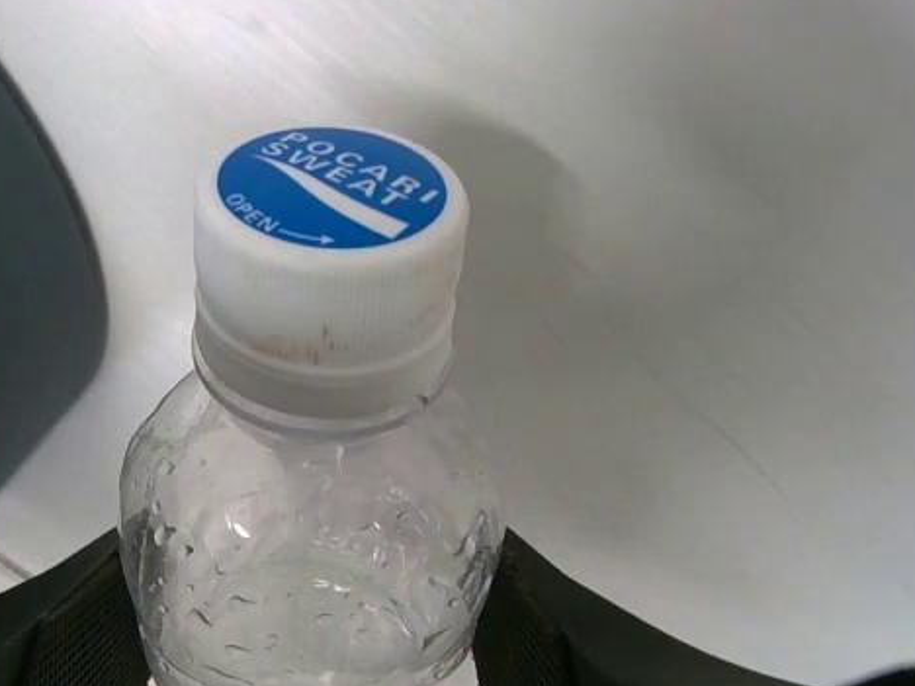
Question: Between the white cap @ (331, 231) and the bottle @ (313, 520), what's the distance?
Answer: A string stretched from the white cap @ (331, 231) to the bottle @ (313, 520) would measure 0.037 meters.

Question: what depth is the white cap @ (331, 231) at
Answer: From where the picture was taken, the white cap @ (331, 231) is about 0.081 meters away.

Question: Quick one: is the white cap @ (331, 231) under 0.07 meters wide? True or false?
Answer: True.

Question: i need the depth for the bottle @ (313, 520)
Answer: Relative to the camera, the bottle @ (313, 520) sits at a depth of 0.099 meters.

